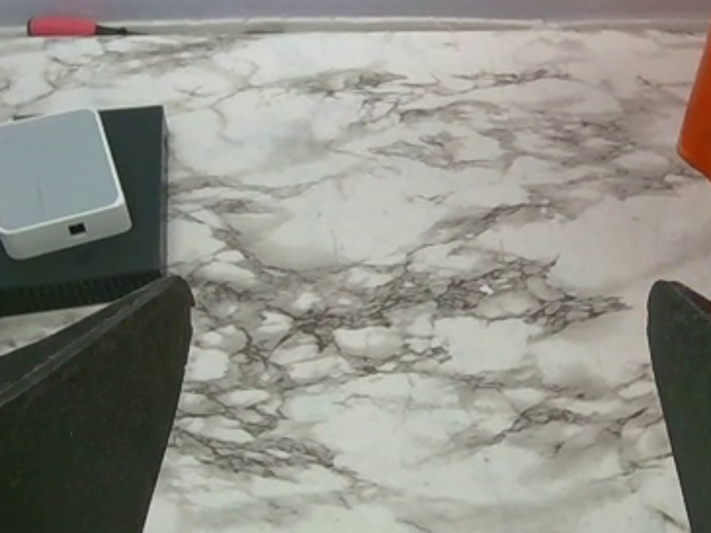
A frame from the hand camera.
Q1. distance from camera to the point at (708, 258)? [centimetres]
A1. It's roughly 49.7 cm from the lens.

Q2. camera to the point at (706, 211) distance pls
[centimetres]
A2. 52.8 cm or so.

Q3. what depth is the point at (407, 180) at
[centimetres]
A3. 54.9 cm, roughly.

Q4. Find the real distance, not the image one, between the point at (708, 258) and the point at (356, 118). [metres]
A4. It comes to 0.282 m.

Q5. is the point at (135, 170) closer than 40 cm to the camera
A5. No.

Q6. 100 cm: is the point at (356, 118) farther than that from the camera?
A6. No.

